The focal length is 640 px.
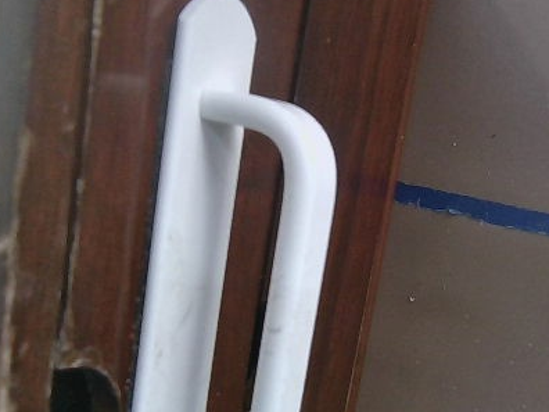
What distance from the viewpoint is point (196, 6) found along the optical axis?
0.465 ft

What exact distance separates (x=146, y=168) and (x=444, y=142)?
0.590 ft

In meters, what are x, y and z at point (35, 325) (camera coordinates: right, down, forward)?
(-0.044, 0.022, 0.123)

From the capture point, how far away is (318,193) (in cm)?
14.1

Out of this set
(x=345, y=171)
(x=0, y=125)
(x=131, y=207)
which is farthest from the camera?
(x=345, y=171)

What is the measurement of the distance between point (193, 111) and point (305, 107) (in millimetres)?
62

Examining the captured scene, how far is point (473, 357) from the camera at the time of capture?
11.09 inches

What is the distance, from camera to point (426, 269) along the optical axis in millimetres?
292

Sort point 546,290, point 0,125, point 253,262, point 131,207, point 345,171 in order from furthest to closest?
point 546,290, point 345,171, point 253,262, point 131,207, point 0,125

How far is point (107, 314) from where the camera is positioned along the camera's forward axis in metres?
0.140

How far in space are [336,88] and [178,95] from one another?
0.289 ft

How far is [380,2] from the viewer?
23.8 cm

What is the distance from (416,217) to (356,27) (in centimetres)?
10.4

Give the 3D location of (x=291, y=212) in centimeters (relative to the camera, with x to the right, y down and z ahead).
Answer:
(0.4, 0.2, 14.1)

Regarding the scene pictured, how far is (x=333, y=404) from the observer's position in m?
0.282

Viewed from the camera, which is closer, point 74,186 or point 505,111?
point 74,186

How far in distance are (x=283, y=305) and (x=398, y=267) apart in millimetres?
168

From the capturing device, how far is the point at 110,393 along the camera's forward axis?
0.483 ft

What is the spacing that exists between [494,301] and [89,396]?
7.55 inches

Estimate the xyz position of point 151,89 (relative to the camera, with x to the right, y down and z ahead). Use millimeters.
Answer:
(-25, -24, 139)

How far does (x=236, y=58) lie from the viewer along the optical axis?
0.501 feet

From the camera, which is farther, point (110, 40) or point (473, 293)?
point (473, 293)

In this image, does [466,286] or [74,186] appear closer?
[74,186]
